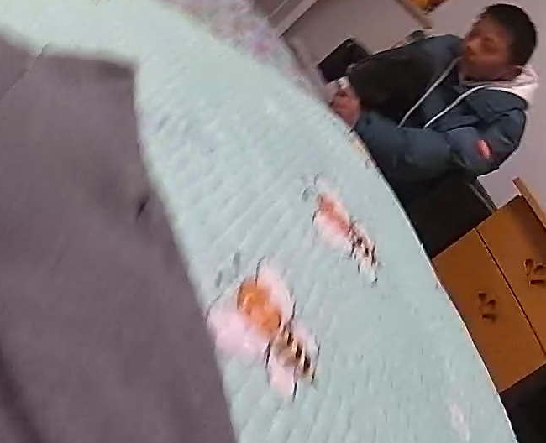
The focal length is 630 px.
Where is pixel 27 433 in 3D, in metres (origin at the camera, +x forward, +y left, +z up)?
(0.207, 0.089, -0.077)

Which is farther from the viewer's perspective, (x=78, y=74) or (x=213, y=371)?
(x=78, y=74)

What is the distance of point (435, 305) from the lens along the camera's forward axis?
33.38 inches

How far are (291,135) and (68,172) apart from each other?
1.836 feet

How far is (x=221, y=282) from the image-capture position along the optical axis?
0.426 metres

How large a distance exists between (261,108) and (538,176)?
5.187 ft

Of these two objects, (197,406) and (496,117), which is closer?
(197,406)

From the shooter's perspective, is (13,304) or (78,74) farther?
(78,74)

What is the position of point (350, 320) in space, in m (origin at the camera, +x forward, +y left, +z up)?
(0.568, -0.072, -0.087)

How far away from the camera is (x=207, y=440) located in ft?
0.889

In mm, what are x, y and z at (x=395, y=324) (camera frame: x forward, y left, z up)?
(659, -133, -105)

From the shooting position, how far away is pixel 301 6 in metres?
2.668

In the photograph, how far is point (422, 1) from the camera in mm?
2676

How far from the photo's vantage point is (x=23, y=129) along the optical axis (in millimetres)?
304

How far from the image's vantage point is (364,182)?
3.195 feet

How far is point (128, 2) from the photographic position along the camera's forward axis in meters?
0.733

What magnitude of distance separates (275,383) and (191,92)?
374 millimetres

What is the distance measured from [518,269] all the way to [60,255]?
141.4cm

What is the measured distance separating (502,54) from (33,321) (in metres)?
1.542

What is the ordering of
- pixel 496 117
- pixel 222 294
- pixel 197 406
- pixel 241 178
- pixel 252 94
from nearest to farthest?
pixel 197 406 → pixel 222 294 → pixel 241 178 → pixel 252 94 → pixel 496 117

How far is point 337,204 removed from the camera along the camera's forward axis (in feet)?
2.582

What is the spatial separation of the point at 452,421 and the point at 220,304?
348mm

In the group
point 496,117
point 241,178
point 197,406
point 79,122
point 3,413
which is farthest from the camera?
point 496,117
